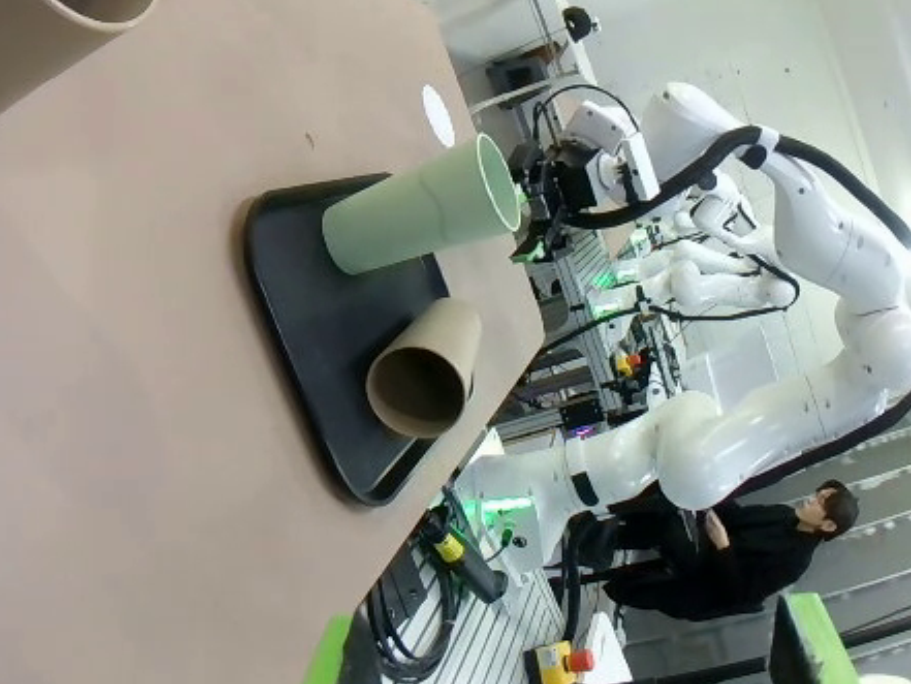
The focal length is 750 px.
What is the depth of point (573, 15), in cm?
327.4
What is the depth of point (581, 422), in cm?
276.0
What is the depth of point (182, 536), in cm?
38.1
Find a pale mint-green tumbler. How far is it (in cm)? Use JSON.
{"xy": [457, 199], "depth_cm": 58.3}
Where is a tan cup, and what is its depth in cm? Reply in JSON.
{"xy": [420, 379], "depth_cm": 69.4}
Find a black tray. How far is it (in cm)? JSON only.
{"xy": [333, 321], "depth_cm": 61.1}
